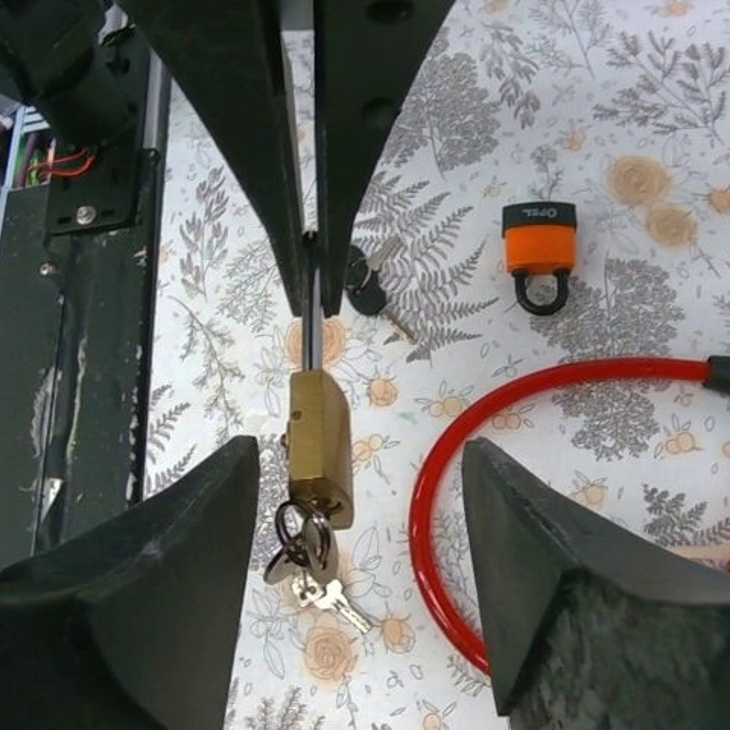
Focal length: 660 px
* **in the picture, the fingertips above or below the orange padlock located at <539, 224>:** below
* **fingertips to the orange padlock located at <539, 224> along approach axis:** 25 cm
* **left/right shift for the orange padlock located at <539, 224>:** 11 cm to the right
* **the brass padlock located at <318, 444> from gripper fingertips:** 2 cm
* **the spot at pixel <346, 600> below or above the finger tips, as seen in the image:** below
